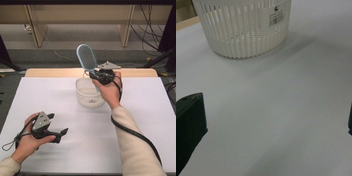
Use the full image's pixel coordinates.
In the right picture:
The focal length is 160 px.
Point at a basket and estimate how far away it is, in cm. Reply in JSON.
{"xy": [243, 28], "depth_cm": 22.2}
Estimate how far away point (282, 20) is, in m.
0.246
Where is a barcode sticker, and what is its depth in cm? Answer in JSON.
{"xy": [276, 17], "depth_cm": 22.7}
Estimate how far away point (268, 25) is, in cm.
22.6
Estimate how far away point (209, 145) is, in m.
0.161
